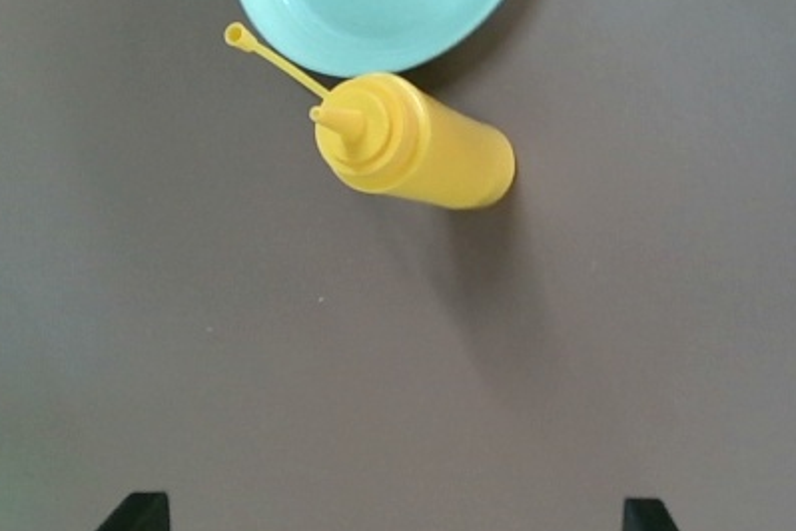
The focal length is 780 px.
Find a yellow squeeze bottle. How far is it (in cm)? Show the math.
Location: (390, 140)
Edge pixels: (344, 182), (380, 73)
Size in pixels = sqrt((380 - 344)^2 + (182 - 73)^2) = 115 px
Real size: about 4.4 cm
Depth = focal length * real size / size in pixels = 780 * 4.4 / 115 = 29.8 cm
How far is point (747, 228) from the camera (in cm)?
37.8
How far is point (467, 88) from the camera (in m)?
0.435
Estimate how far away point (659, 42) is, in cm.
40.0
